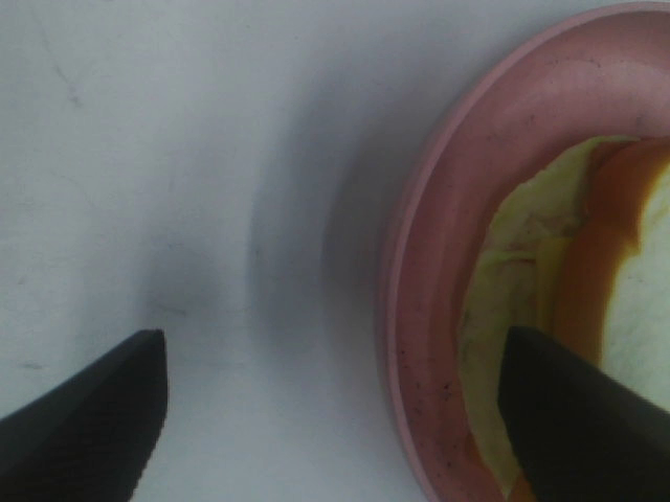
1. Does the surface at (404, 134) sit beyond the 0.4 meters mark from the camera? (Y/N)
N
